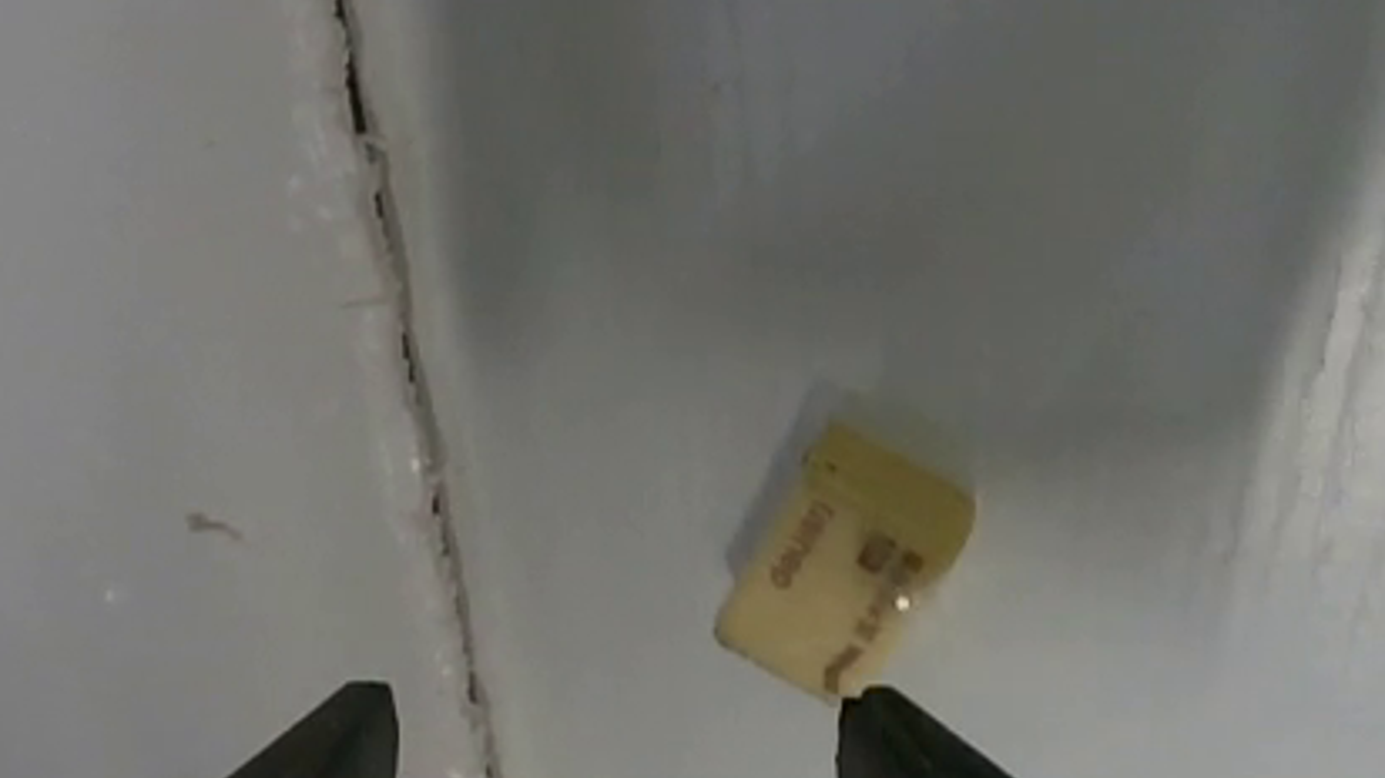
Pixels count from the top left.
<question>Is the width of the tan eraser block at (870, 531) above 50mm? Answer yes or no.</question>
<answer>no</answer>
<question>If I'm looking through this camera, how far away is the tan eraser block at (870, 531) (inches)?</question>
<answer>Roughly 6.5in.</answer>
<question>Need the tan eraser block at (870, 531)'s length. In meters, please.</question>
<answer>0.034m or so.</answer>
